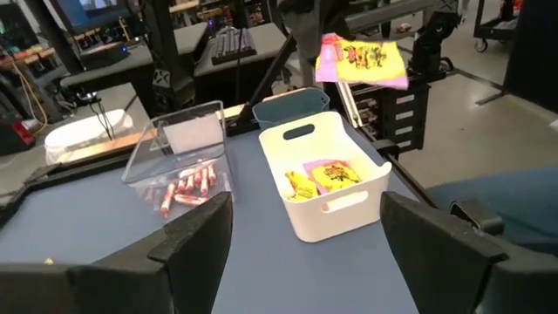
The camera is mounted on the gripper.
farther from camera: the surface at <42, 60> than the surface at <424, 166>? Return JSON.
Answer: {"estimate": true}
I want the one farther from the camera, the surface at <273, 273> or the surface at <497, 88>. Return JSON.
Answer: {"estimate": "surface at <497, 88>"}
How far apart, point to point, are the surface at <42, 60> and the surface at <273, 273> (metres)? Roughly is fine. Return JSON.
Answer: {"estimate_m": 5.2}
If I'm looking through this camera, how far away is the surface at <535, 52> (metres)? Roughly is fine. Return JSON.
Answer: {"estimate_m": 1.8}
